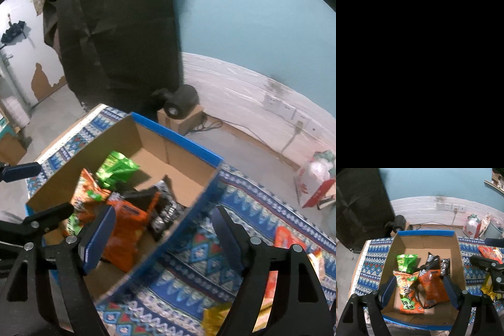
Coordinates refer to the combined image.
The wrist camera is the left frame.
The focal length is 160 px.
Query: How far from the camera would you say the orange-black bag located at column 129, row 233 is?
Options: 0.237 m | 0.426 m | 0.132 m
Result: 0.237 m
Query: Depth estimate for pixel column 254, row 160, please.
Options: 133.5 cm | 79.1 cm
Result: 79.1 cm
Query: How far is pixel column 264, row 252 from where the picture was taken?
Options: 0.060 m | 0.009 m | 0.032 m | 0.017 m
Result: 0.060 m
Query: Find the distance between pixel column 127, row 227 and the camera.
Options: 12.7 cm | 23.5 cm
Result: 23.5 cm
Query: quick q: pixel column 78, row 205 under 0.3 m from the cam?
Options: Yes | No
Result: Yes
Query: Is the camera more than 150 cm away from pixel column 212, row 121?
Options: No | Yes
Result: No
